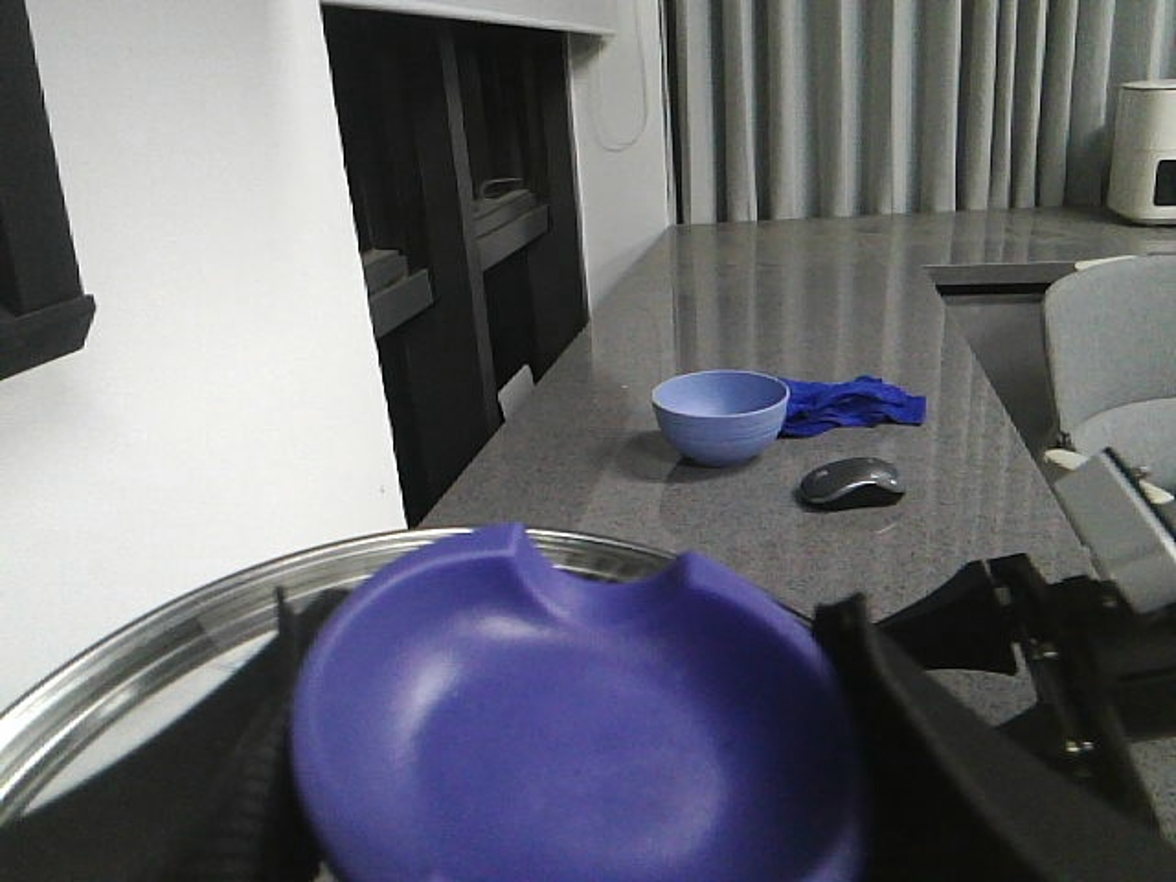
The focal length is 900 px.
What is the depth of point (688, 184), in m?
2.483
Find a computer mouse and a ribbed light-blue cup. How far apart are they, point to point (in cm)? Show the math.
Computer mouse: at (859, 482), depth ≈ 83.2 cm
Ribbed light-blue cup: at (721, 418), depth ≈ 89.1 cm
Difference across the image ≈ 13.1 cm
Depth difference = 89.1 - 83.2 = 5.9 cm
Straight-line distance = √(difference across the image² + depth difference²) = √(13.1² + 5.9²) = 14.4 cm
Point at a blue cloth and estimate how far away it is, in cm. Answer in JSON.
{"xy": [859, 403], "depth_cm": 103.0}
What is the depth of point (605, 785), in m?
0.085
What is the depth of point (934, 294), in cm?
156.4
